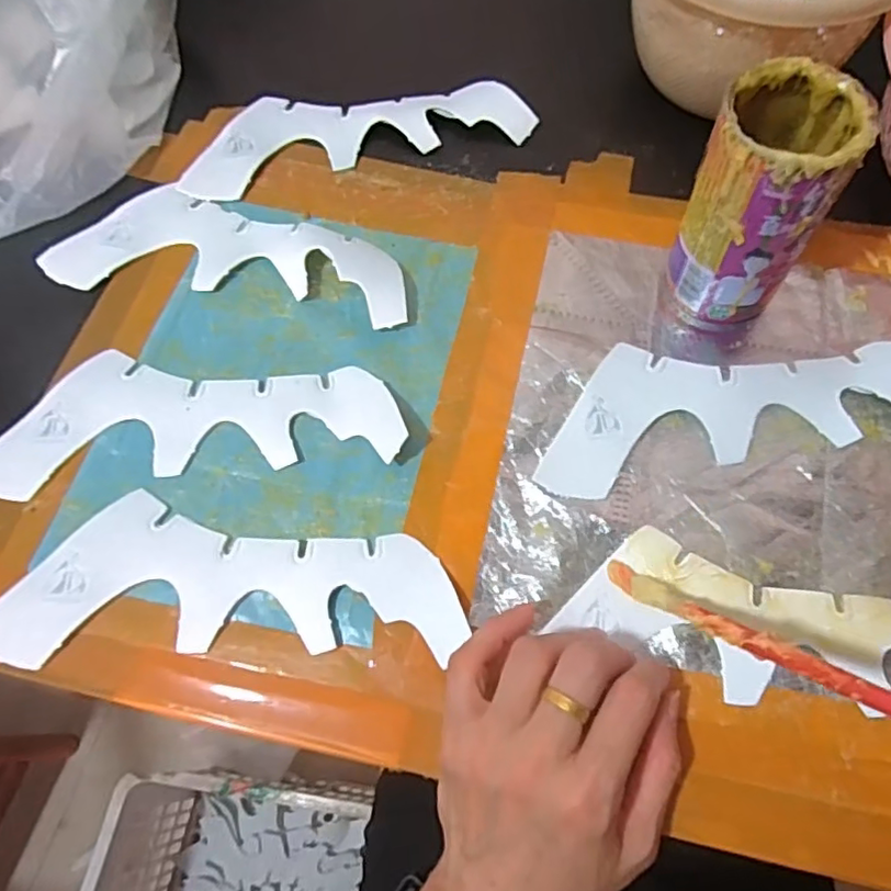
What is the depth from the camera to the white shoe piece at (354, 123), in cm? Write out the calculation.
Edge pixels: (174, 186), (536, 116)
Actual size across the line of sight ~ 24.6 cm
Size in pixels = sqrt((536 - 174)**2 + (186 - 116)**2) = 369 px
Focal length ~ 640 px
Distance from the camera = focal length * actual size / size in pixels = 640 * 24.6 / 369 = 42.7 cm
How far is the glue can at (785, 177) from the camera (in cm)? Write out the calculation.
Edge pixels: (853, 77), (687, 323)
Actual size across the line of sight ~ 15.4 cm
Size in pixels = sqrt((853 - 687)**2 + (323 - 77)**2) = 297 px
Distance from the camera = focal length * actual size / size in pixels = 640 * 15.4 / 297 = 33.2 cm
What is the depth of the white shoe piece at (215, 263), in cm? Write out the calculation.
Edge pixels: (37, 258), (407, 307)
Actual size across the line of sight ~ 22.2 cm
Size in pixels = sqrt((407 - 37)**2 + (307 - 258)**2) = 373 px
Distance from the camera = focal length * actual size / size in pixels = 640 * 22.2 / 373 = 38.1 cm
